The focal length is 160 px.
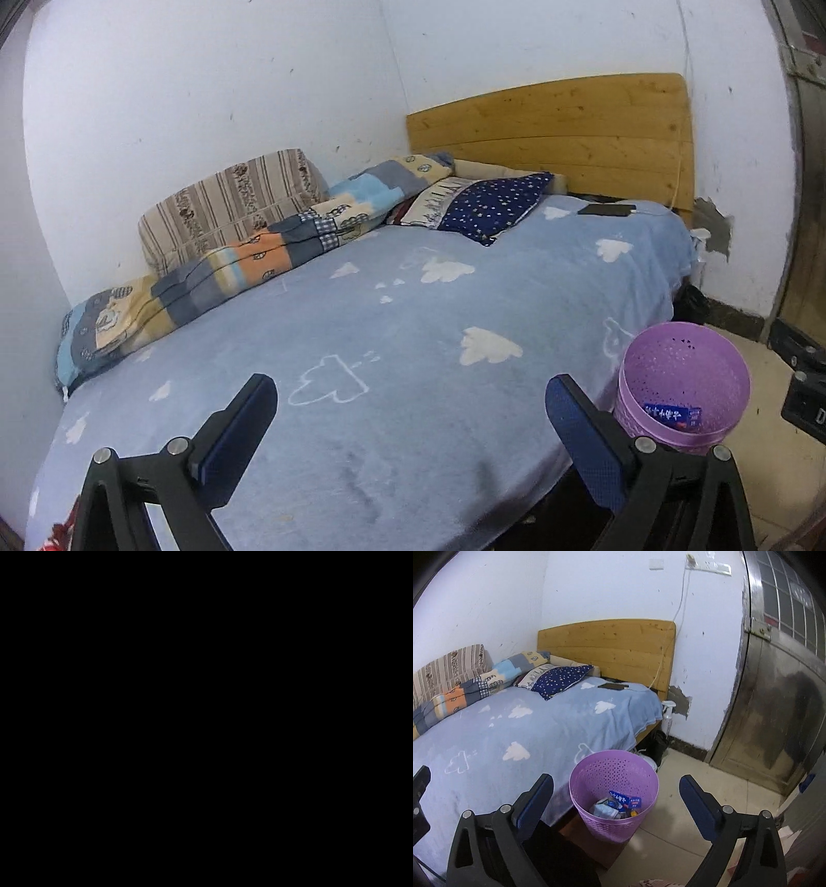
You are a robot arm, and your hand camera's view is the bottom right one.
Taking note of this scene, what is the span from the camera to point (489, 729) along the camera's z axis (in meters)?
0.496

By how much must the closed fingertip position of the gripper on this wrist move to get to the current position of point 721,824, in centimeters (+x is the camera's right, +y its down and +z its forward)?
(5.1, 1.1, -7.3)

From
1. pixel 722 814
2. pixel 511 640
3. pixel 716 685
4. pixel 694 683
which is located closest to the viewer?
pixel 722 814

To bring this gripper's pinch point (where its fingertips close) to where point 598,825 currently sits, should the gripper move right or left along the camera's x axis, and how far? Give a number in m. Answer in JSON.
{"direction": "left", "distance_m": 0.042}

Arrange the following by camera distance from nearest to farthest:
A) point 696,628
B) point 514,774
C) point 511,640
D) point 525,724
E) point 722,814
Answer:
point 722,814 → point 514,774 → point 525,724 → point 696,628 → point 511,640

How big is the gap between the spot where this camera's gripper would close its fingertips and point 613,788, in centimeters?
39.0

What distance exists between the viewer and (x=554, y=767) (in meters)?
0.391

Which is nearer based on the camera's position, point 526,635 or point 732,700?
point 732,700

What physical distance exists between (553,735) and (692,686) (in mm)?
718

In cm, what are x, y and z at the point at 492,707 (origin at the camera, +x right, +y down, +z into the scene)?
(-66.6, -11.5, 65.9)

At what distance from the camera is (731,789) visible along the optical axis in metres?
0.694

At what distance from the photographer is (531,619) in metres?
1.108

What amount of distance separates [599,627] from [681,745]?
0.916 metres

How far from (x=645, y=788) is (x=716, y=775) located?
2.124 ft

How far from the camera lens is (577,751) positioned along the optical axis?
45.2 cm

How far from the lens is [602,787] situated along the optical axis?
0.479 m

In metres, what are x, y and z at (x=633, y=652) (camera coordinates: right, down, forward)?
(0.097, -0.427, 0.807)

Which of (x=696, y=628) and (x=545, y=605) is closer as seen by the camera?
(x=696, y=628)

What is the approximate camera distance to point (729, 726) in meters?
0.707

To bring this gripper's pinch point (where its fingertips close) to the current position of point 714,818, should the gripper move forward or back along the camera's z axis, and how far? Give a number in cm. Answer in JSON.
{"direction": "back", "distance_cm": 7.0}

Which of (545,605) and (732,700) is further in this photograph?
(545,605)

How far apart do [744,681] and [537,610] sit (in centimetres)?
177.6

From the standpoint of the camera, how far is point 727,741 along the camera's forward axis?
741 millimetres

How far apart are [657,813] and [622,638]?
930mm

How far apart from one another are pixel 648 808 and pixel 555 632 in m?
1.393

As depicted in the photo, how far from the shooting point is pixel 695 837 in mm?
500

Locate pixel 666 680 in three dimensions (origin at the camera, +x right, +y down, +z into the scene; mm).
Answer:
(261, -253, 776)
